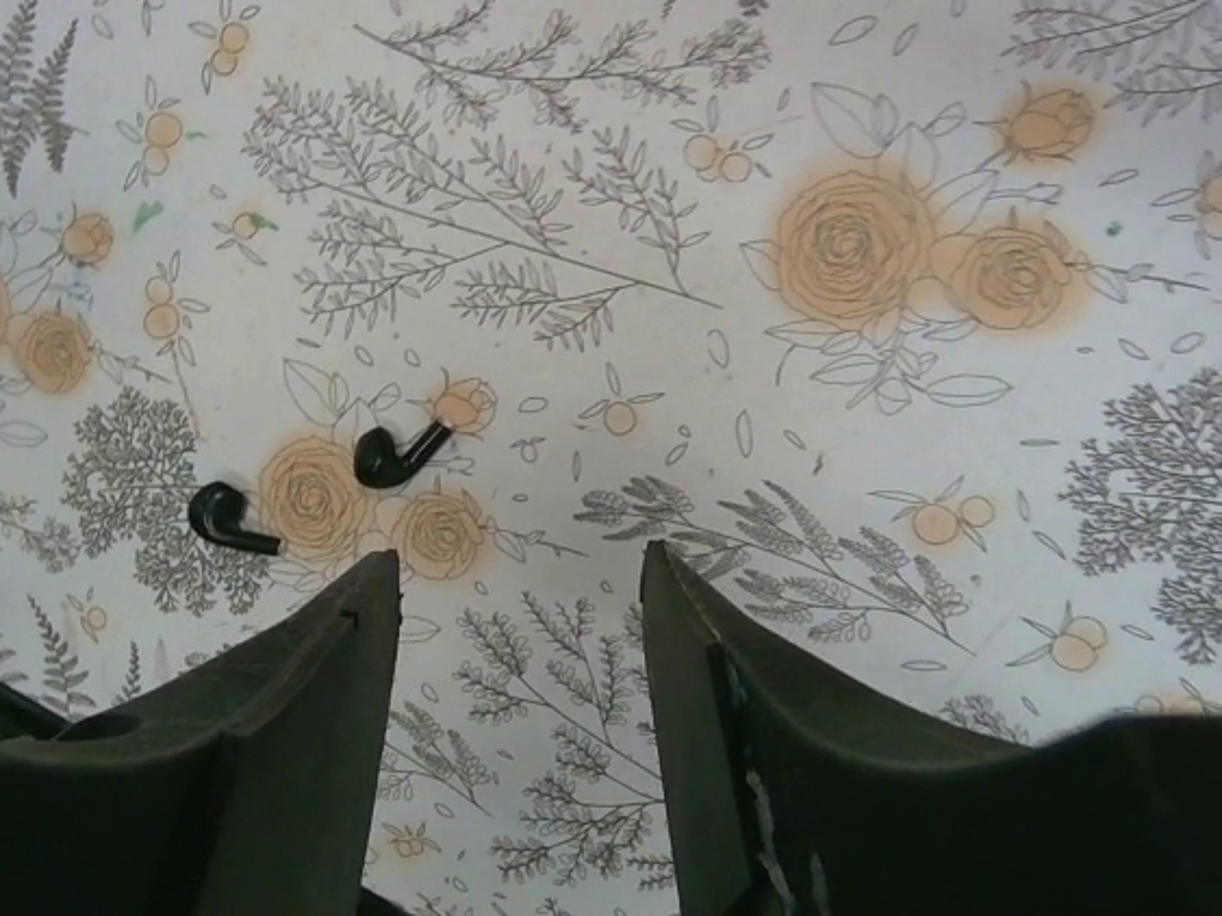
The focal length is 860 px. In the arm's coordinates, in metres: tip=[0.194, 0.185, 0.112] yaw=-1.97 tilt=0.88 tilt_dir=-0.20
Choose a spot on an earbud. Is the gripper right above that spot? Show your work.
Earbud: pixel (380, 467)
Where the gripper would land: (603, 522)
Error right in the picture ~ -0.063 m
Error up in the picture ~ 0.016 m
Picture right, in the arm's axes = (cos(yaw), sin(yaw)) = (cos(-1.97), sin(-1.97)) = (-0.389, -0.921)
Picture up, in the arm's axes = (-sin(yaw), cos(yaw)) = (0.921, -0.389)
Move = error right * picture right + error up * picture up = -0.063 * (-0.389, -0.921) + 0.016 * (0.921, -0.389) = (0.039, 0.052) m
Target = tip + move = (0.194, 0.185) + (0.039, 0.052) = (0.233, 0.237) m
Distance to move = sqrt(0.039**2 + 0.052**2) = 0.065 m
Lined up (within 0.02 m)? 0.065 >= 0.02, so no
